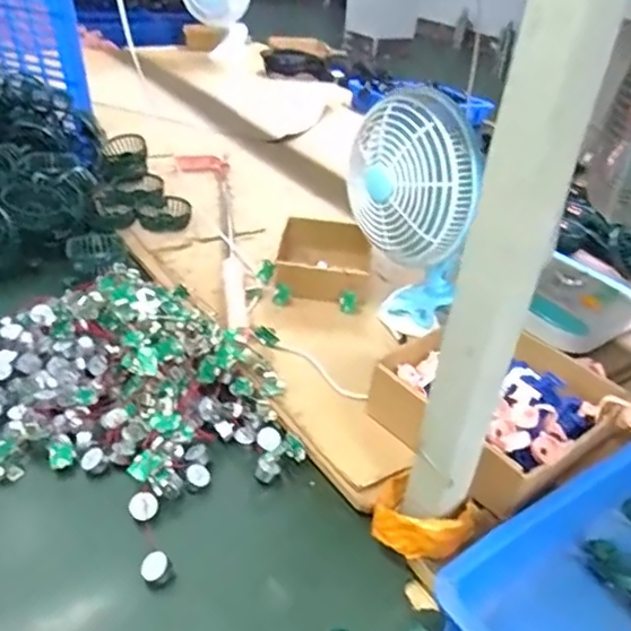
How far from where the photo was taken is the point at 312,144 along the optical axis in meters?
1.44

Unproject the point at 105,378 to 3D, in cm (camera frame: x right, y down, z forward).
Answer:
(-23.3, 7.0, 70.4)

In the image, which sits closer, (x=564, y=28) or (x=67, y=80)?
(x=564, y=28)

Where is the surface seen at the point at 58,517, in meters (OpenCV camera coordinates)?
(-0.258, 0.203, 0.636)

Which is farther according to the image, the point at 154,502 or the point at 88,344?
the point at 88,344

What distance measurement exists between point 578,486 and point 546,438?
6.6cm

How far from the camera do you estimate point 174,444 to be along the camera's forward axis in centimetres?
64.2

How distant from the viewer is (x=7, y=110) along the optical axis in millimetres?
1104

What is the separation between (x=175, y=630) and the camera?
24.74 inches

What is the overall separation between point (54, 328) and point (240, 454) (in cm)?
26.1

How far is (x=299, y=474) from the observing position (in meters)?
0.65

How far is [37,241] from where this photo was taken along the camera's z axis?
92.9 centimetres

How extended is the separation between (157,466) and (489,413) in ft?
1.05

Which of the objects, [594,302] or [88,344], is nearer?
[88,344]

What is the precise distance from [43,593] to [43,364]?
0.24 m

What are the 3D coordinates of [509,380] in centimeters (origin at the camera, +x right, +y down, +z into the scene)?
(21.3, 7.1, 69.2)

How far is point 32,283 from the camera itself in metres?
0.91

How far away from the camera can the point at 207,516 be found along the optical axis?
62.8 cm

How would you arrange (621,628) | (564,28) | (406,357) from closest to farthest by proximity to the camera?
(564,28), (621,628), (406,357)

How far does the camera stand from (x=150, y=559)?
0.54 m

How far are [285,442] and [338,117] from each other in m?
1.07

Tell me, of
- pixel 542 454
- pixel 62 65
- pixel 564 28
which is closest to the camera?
pixel 564 28

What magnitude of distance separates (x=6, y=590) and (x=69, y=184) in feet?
1.98
